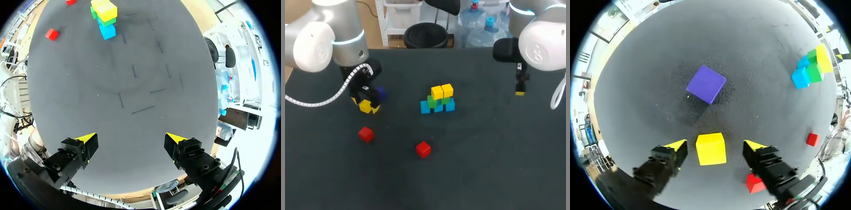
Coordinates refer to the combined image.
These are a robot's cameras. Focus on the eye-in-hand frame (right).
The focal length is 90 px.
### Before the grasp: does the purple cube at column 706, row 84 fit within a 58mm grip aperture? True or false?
True.

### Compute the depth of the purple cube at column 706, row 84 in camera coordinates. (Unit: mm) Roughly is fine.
89mm.

